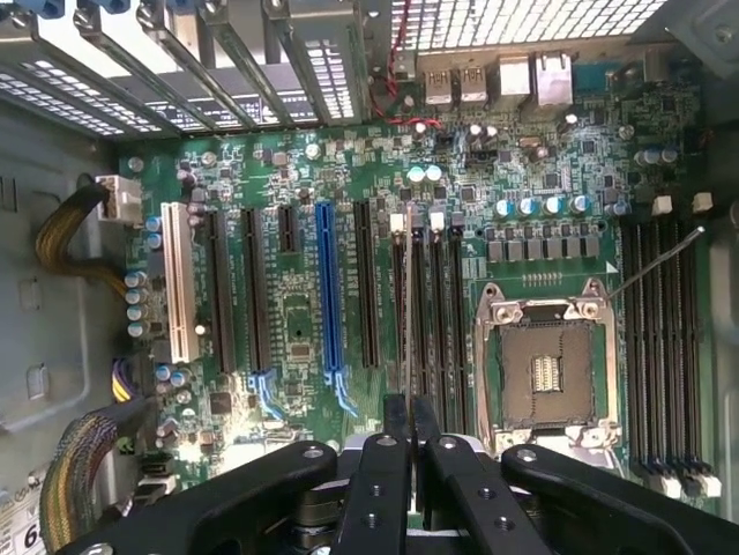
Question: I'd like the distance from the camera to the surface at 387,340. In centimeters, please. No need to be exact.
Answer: Around 25cm.

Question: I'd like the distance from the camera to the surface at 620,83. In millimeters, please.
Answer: Roughly 240mm.

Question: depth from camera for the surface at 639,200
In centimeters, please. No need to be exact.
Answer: Looks like 24cm.

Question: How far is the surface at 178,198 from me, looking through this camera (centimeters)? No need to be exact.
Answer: I'd estimate 25cm.

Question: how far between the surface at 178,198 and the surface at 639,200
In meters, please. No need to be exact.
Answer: Estimated: 0.25m.

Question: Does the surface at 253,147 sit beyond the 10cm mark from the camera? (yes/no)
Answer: yes

